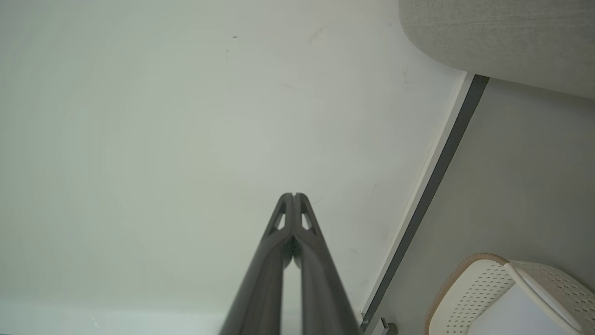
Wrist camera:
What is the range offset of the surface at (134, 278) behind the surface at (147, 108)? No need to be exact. 303 mm
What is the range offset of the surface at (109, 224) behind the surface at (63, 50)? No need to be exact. 246 mm
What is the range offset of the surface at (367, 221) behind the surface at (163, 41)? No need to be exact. 294 mm
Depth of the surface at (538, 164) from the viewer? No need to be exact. 418 mm
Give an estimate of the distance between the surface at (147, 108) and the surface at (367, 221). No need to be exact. 694 mm
